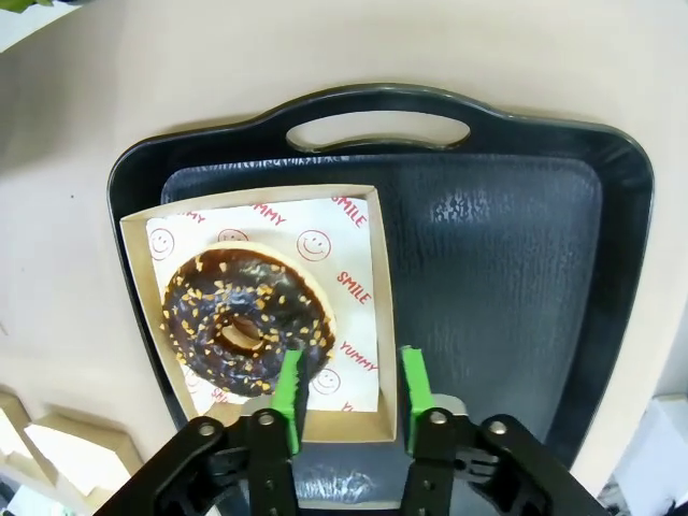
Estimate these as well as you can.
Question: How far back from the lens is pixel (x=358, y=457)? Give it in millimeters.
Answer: ~269 millimeters.

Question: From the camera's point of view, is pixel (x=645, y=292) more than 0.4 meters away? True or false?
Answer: False.

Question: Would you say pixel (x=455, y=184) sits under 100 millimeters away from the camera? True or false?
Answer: False.

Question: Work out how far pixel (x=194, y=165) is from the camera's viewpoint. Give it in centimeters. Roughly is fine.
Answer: ~19 centimeters.

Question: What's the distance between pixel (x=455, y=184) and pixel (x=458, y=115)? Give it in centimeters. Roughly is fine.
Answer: ~4 centimeters.

